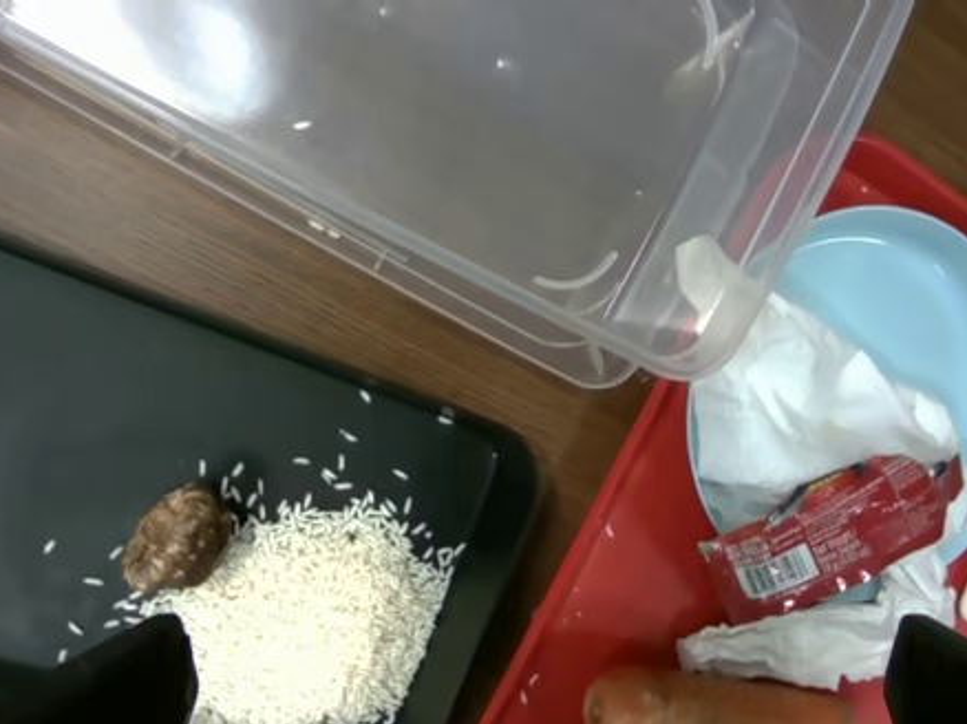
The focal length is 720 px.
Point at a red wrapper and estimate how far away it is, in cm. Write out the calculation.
Location: (862, 517)
Edge pixels: (715, 586), (961, 477)
Size in the image = √((961 - 715)² + (586 - 477)²) = 269 px
True size ≈ 12.2 cm
Depth = focal length × true size / size in the image = 720 × 12.2 / 269 = 32.7 cm
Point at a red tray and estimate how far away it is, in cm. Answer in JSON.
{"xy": [630, 599], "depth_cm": 33.7}
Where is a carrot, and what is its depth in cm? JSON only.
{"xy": [650, 707], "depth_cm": 30.7}
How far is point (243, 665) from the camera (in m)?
0.30
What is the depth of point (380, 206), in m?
0.29
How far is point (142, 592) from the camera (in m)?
0.28
